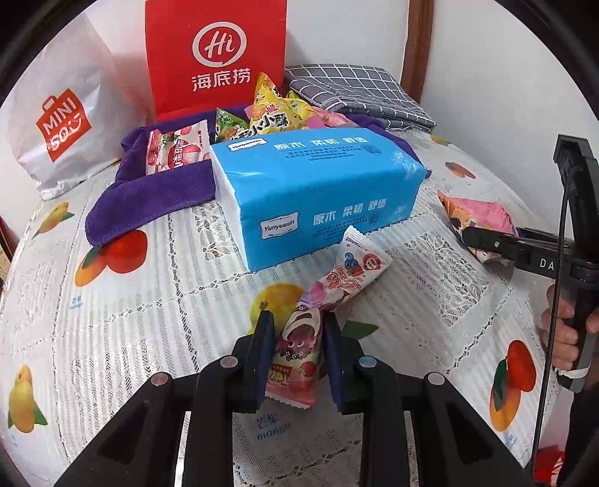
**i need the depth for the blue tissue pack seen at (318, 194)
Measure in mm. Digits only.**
131

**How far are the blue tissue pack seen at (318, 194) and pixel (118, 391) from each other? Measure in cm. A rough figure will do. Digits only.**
17

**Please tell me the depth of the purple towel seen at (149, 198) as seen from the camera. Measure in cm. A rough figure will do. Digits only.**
17

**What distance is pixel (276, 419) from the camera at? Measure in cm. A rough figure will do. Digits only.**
9

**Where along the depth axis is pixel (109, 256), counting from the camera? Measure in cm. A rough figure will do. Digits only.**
15

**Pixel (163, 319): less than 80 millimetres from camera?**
nope

